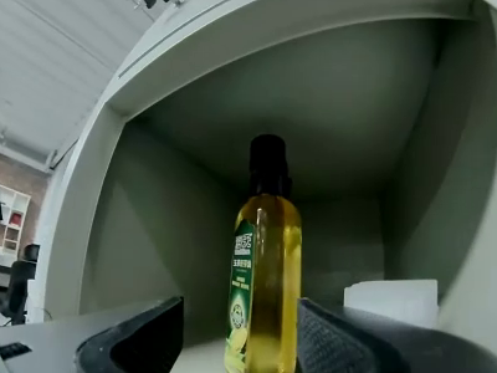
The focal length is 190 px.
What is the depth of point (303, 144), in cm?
20.6
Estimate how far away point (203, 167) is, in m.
0.27
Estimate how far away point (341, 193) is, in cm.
33.7
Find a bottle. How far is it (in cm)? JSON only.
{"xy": [266, 256], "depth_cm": 12.5}
